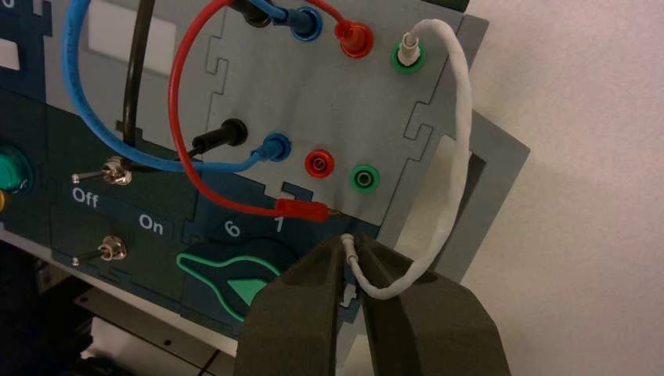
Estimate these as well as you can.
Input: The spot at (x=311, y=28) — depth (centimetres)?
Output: roughly 13.7 cm
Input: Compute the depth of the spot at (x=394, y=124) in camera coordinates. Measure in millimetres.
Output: roughly 147 mm
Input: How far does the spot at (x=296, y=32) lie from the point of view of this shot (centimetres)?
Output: roughly 13.8 cm
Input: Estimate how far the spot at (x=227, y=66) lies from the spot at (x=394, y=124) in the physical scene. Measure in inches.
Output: roughly 3.2 in
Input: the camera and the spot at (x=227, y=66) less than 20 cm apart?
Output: yes
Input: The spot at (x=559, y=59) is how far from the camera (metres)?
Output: roughly 0.197 m
